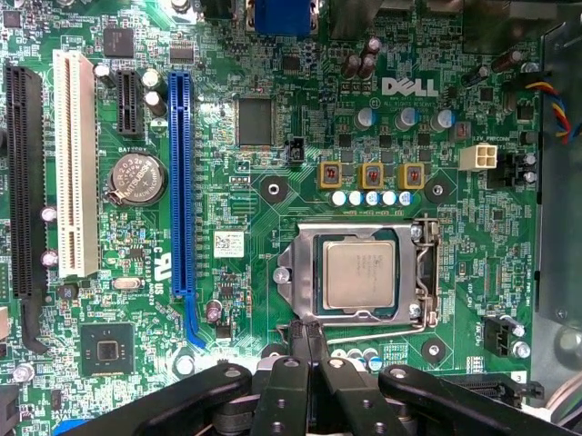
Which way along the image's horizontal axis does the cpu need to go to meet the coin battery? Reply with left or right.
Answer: left
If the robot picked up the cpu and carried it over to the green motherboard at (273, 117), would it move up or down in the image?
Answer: up
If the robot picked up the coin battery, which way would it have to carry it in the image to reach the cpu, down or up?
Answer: down
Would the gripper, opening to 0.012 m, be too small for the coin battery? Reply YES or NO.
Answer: YES
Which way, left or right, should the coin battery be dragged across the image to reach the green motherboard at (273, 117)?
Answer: right
